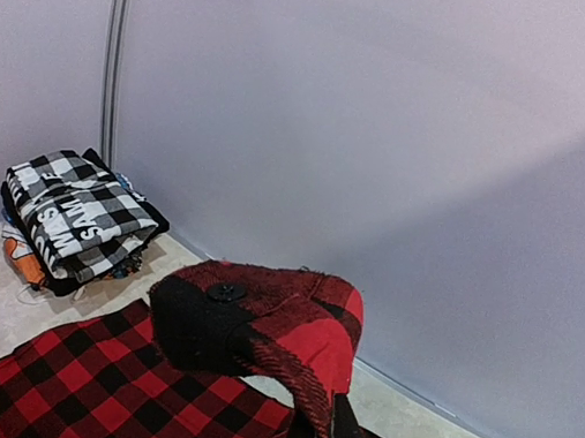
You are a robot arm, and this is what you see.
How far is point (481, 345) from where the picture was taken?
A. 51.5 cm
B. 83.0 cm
A
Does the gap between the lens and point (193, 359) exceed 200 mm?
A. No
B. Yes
A
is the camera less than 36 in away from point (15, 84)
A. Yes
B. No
A
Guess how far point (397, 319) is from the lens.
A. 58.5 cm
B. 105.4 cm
A
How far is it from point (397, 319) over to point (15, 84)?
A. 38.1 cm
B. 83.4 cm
B
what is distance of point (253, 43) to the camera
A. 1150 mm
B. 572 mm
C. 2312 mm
B
